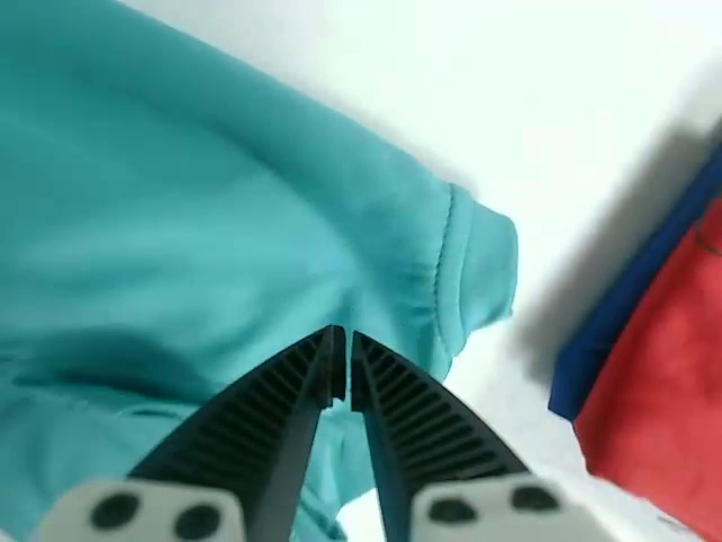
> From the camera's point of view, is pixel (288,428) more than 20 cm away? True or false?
False.
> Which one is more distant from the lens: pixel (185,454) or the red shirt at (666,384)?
The red shirt at (666,384).
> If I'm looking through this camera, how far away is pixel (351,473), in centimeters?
19.2 cm.
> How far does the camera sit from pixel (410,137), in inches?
7.2 in.
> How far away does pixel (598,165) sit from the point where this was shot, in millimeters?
188 mm.
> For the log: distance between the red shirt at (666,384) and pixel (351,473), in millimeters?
111 mm.
